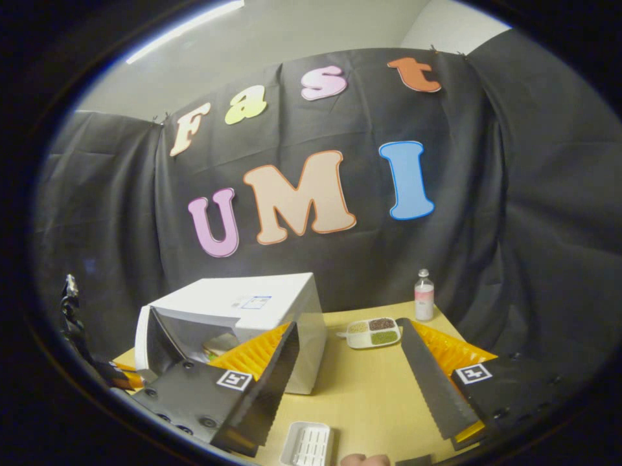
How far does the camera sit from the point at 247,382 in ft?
0.213

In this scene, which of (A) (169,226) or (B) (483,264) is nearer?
(B) (483,264)

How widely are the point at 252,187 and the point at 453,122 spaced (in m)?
0.856

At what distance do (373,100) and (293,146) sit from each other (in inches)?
14.99

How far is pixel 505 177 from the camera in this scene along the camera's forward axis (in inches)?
20.40

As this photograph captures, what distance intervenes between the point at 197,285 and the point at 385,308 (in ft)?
2.258

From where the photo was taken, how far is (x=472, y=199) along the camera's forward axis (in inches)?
23.34

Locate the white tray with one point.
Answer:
(308,444)

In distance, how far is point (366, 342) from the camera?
519mm

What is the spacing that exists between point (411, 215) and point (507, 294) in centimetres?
63.2

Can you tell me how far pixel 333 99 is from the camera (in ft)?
2.195

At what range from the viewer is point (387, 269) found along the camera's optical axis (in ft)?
2.375

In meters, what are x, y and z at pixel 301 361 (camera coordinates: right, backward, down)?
(-0.032, -0.350, 0.296)

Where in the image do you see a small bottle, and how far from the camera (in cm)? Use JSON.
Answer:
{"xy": [424, 296], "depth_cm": 54.2}

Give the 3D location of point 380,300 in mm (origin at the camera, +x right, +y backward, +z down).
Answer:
(266, -742, 303)

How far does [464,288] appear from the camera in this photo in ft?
2.183

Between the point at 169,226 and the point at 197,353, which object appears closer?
the point at 197,353

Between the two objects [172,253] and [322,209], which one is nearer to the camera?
[322,209]

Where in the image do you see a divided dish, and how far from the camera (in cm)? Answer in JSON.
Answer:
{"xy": [372, 331], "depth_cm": 57.2}

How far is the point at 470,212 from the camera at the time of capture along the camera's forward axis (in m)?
0.607
